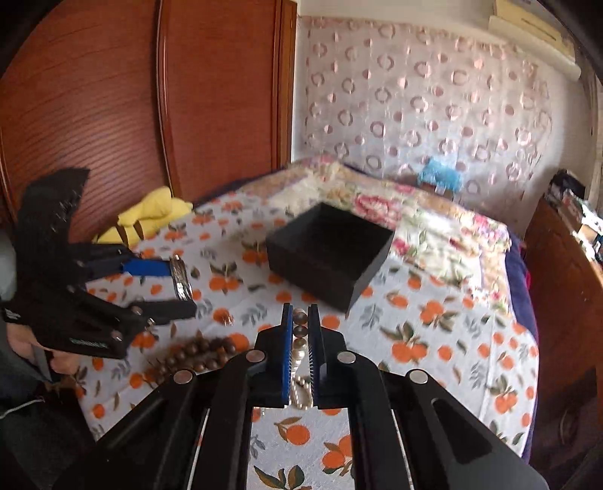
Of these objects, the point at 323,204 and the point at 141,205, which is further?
the point at 141,205

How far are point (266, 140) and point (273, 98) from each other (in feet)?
0.86

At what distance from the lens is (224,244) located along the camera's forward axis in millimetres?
367

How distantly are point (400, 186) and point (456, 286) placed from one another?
788 mm

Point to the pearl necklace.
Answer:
(300, 354)

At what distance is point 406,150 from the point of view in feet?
5.60

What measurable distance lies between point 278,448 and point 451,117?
2.12m

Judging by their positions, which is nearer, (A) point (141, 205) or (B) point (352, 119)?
(A) point (141, 205)

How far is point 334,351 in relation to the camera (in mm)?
84

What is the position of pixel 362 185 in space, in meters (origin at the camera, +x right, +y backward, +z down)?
(0.359, -1.277, -0.398)

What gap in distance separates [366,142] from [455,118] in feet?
2.82

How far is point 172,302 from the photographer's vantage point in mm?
149

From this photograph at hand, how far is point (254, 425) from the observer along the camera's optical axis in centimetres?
17.0

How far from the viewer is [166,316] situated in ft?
0.47

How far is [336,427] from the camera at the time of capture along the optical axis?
170 millimetres

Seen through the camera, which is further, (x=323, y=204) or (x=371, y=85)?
(x=371, y=85)

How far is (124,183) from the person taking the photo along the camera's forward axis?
677mm

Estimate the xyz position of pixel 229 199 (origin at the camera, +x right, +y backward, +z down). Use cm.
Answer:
(-15.6, -48.6, -12.0)
